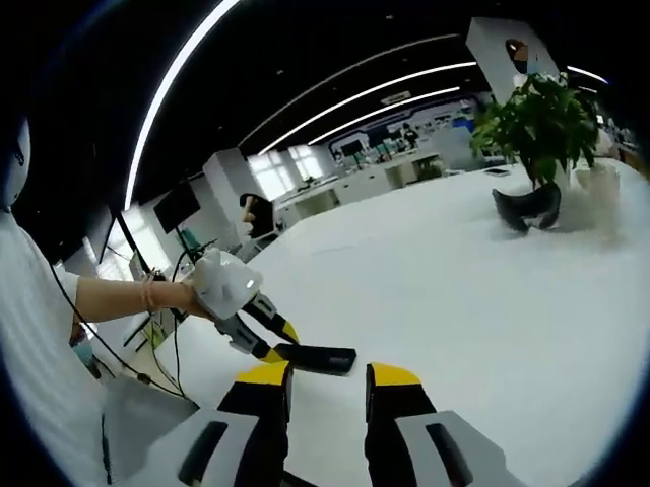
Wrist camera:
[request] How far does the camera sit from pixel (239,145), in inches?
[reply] About 140 in from the camera.
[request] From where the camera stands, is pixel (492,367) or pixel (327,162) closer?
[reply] It's pixel (492,367).
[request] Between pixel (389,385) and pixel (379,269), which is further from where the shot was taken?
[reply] Pixel (379,269) sits farther back.
